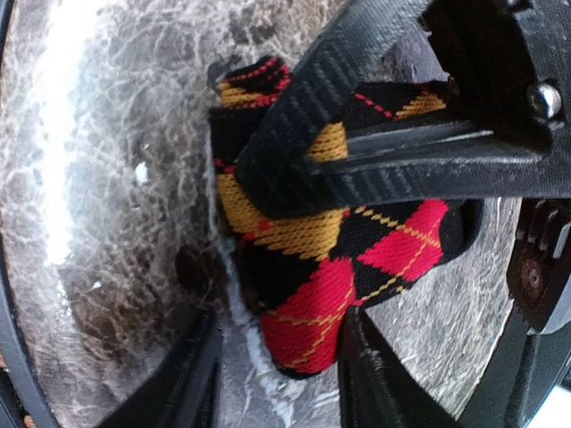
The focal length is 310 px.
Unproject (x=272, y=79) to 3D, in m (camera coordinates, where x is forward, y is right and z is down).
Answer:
(0.062, -0.001, -0.029)

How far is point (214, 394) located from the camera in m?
0.068

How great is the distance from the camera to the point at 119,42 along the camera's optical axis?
0.062 meters

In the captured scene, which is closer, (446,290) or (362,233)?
(362,233)

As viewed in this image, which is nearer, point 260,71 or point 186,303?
point 260,71

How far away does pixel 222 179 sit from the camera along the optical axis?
74 mm

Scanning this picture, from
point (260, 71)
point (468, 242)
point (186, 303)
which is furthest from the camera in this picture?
point (468, 242)

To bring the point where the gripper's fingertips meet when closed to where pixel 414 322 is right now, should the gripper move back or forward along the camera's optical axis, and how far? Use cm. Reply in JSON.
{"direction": "forward", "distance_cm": 6.2}

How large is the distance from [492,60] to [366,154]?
1.39 inches

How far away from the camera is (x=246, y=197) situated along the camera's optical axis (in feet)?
0.236

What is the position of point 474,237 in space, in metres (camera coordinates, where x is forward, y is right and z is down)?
(0.125, 0.094, 0.011)

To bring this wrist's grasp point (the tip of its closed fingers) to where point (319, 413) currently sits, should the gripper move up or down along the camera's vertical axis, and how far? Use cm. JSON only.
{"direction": "down", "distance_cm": 6.8}

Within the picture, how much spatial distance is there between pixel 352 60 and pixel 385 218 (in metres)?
0.058

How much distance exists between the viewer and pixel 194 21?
69 mm

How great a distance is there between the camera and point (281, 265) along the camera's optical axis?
7.6 cm

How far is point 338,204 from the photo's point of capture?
0.212ft

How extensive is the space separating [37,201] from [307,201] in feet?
0.224

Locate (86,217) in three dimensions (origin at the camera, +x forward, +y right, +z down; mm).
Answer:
(69, -49, 1)

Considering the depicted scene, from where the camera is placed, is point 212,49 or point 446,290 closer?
point 212,49

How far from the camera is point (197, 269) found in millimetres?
86

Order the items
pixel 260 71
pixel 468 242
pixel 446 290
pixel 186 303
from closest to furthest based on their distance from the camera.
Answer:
pixel 260 71 → pixel 186 303 → pixel 468 242 → pixel 446 290

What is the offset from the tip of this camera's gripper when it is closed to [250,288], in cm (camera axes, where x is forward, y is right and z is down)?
(1.4, -0.9, -0.7)

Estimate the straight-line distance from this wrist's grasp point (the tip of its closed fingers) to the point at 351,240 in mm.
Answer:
33

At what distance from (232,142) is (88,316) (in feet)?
0.212

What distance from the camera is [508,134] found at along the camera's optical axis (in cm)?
5.2

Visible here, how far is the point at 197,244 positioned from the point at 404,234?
67 millimetres

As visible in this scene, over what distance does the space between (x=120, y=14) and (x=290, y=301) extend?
3.47 inches
